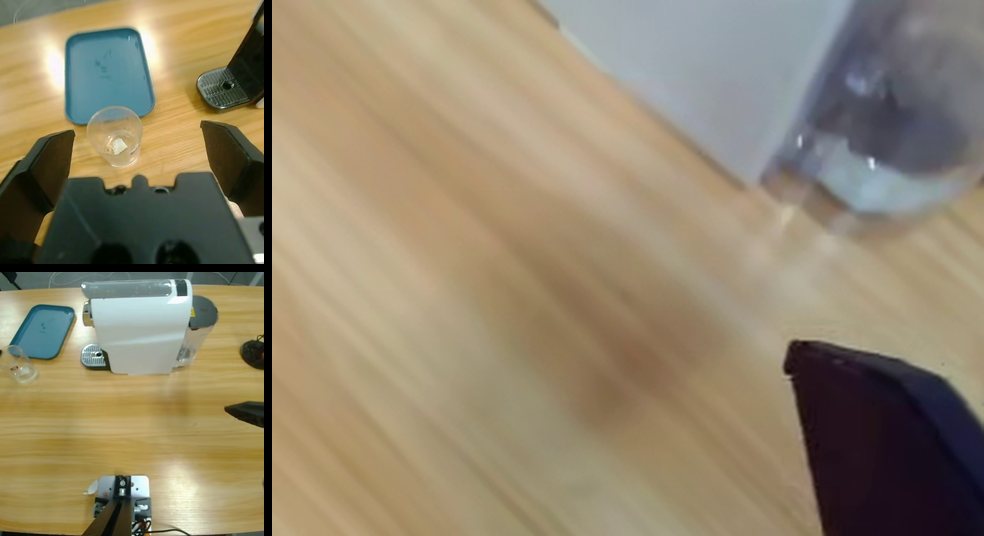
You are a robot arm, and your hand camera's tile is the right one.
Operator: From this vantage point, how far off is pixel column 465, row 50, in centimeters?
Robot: 39.1
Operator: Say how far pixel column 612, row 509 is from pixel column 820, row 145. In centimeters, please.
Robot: 17.0
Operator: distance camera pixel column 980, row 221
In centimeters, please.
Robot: 37.4
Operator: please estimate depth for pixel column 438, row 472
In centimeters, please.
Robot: 31.8
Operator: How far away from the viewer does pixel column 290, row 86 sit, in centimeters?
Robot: 37.9
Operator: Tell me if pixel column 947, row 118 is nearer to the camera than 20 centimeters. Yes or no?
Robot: No.
